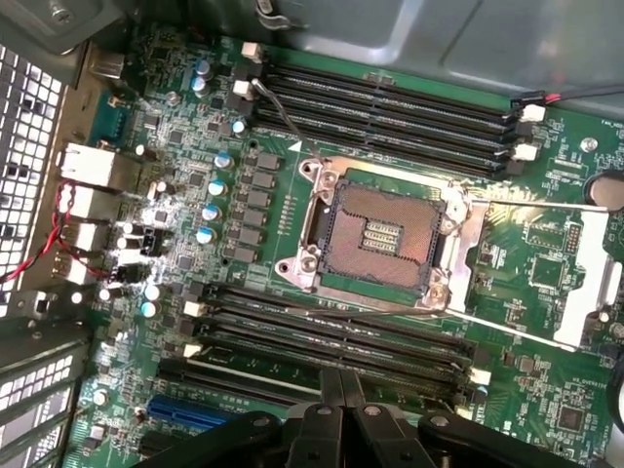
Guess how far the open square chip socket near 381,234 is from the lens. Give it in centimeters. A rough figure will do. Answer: Looks like 21 cm.
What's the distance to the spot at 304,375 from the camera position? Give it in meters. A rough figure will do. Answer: Close to 0.19 m.
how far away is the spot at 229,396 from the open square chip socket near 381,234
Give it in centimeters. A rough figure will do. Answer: That's roughly 12 cm.
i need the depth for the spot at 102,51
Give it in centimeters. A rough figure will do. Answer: About 19 cm.
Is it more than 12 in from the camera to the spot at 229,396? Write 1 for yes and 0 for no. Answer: 0
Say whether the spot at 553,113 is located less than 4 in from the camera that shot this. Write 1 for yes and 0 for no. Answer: 0
